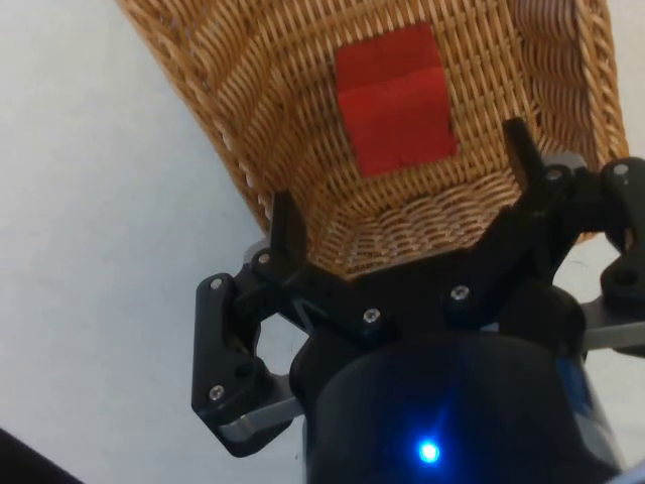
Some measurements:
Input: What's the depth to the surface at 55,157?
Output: 38.5 centimeters
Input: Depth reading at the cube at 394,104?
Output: 28.1 centimeters
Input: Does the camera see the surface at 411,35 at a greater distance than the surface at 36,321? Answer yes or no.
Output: no
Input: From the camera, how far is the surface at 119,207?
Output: 41.1 centimeters
